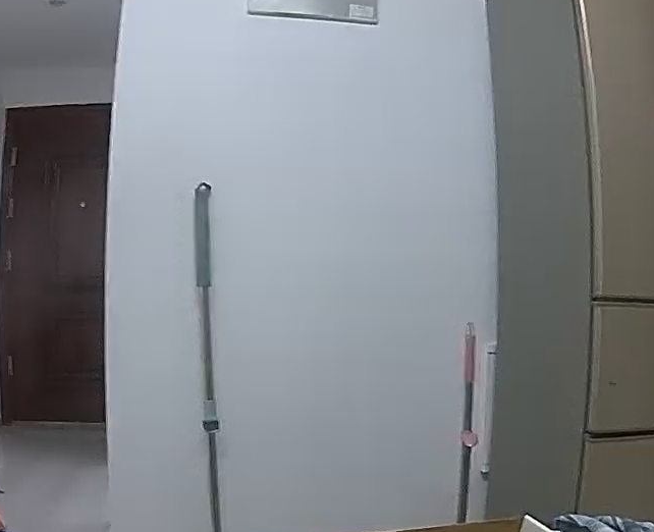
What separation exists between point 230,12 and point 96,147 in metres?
2.753

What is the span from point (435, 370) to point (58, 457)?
2.525m

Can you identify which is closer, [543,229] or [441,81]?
[543,229]

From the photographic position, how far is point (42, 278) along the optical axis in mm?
3822

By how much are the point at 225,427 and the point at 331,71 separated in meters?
0.907

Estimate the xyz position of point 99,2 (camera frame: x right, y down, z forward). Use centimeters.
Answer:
(-118.3, -145.4, 301.0)

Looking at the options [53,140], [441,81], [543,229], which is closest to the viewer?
[543,229]

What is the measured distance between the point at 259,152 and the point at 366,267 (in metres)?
0.376

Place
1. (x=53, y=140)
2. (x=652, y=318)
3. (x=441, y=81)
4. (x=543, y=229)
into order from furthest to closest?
(x=53, y=140), (x=441, y=81), (x=543, y=229), (x=652, y=318)

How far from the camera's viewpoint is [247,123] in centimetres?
147.8

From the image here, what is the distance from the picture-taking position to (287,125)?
1.494 metres

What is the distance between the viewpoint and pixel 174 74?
1.452m

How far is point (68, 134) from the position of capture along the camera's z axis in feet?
12.793

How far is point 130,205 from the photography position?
55.89 inches

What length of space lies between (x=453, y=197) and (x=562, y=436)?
0.659m

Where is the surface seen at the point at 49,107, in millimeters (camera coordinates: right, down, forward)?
(-1857, -1130, 3890)

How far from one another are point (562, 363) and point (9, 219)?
372.5 cm

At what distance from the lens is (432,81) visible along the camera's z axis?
155.9 cm

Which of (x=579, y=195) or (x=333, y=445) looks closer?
(x=579, y=195)

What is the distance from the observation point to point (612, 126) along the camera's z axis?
1.079 m

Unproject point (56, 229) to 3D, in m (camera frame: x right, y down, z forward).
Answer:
(-1.764, -0.273, 3.851)

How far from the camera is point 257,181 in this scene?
4.842ft

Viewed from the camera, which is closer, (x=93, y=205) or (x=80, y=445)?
(x=80, y=445)
